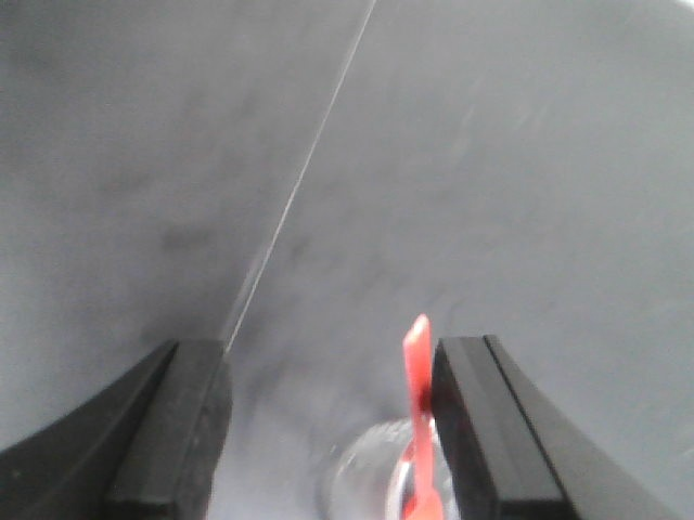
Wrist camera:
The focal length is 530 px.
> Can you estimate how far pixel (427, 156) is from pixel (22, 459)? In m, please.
0.226 metres.
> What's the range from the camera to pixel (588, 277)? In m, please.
0.266 metres.
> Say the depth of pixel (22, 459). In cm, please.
6.9 centimetres.
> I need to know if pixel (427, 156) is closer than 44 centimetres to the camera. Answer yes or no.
Yes.
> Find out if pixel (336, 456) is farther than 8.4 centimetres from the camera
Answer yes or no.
Yes.
